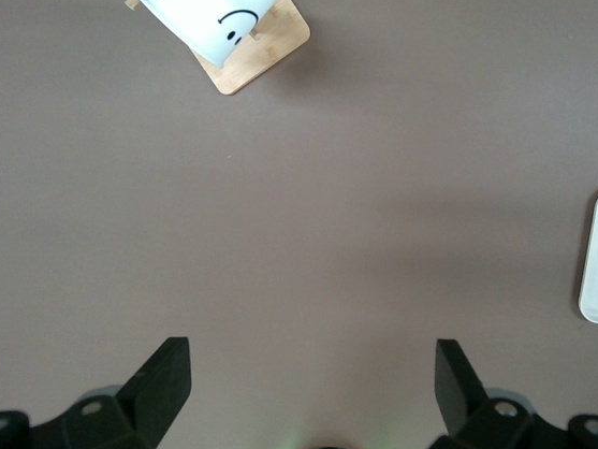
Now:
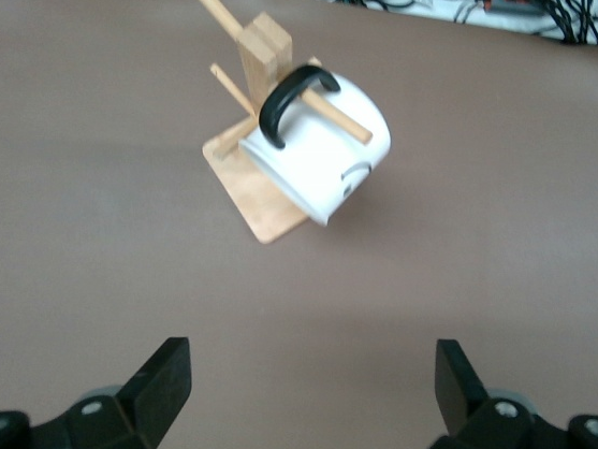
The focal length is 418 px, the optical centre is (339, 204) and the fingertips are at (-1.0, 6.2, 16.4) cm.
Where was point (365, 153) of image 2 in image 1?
out of view
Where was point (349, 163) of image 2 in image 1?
[227, 8]
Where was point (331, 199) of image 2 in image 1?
[215, 45]
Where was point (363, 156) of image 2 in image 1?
[241, 0]
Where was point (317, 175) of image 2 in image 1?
[197, 21]
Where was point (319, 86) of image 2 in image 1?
out of view
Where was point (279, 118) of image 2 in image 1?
out of view
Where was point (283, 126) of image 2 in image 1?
out of view
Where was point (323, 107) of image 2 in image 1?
out of view
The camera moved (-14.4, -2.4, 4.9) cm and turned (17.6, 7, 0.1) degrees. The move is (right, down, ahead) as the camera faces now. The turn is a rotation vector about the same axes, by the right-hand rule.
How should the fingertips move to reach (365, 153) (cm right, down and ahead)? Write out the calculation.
In image 1: out of view, so can't triangulate
Estimated depth ≈ 31.2 cm
Right of the camera = (x - centre x) × depth / focal length = (365 - 339) × 31.2 / 418 = 1.9 cm
Down from the camera = (y - centre y) × depth / focal length = (153 - 204) × 31.2 / 418 = -3.8 cm
From the fingertips = (right, down, depth) - fingertips = (1.9, -3.8, 31.2) - (-1.0, 6.2, 16.4) = (2.9, -10.0, 14.8) cm
Between the fingers? no
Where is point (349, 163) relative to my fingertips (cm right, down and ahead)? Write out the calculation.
In image 1: (227, 8)
Lens distortion: small
With the camera's turn undone = (227, 8) rotated by (-17.6, -7, -0.1) degrees = (182, 145)
Disparity in x = 182 - 349 = -167 px
Pixels from centre = 182 - 339 = -157 px
Depth = (focal length × move right - pixels from centre × move ahead) / disparity = (418 × (-14.4) - (-157) × 4.9) / (-167) = (-6019.2 - (-769.3)) / (-167) = -5249.9 / (-167) = 31.4 cm
Right of the camera = (x - centre x) × depth / focal length = (349 - 339) × 31.4 / 418 = 0.8 cm
Down from the camera = (y - centre y) × depth / focal length = (163 - 204) × 31.4 / 418 = -3.1 cm
From the fingertips = (right, down, depth) - fingertips = (0.8, -3.1, 31.4) - (-1.0, 6.2, 16.4) = (1.8, -9.3, 15.0) cm
Between the fingers? no
